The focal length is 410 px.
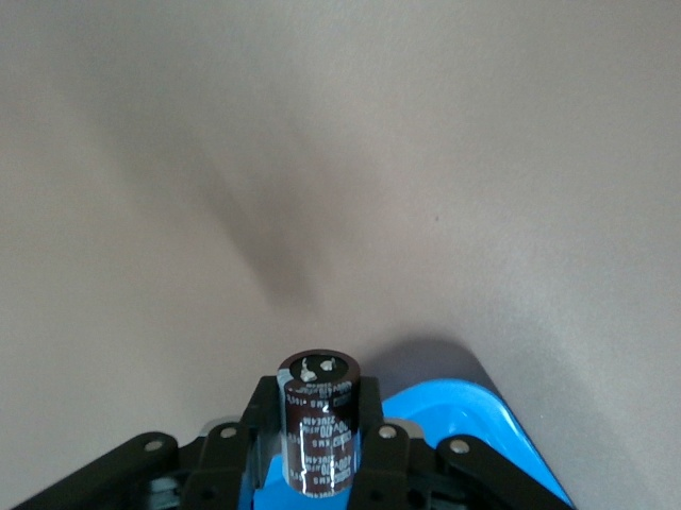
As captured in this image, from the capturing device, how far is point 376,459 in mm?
104

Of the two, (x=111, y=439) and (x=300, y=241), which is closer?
(x=300, y=241)

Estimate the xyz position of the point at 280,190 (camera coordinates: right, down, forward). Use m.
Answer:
(-0.035, -0.038, 0.230)

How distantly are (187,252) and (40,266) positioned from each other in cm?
10.2

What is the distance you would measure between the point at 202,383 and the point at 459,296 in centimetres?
17.4

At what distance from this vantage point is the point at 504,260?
0.741 feet

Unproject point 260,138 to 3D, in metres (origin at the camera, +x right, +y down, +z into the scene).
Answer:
(-0.045, -0.065, 0.223)

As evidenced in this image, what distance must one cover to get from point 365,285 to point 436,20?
14.1cm

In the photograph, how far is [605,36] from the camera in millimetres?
191

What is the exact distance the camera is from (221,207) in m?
0.236

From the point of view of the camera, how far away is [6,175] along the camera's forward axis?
0.246m

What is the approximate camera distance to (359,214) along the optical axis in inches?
8.98

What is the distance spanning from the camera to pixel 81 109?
230 millimetres

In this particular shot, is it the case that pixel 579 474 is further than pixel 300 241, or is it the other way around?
pixel 579 474

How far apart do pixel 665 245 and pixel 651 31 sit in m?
0.105

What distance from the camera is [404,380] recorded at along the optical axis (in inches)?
9.99

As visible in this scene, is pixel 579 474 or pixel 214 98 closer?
pixel 214 98
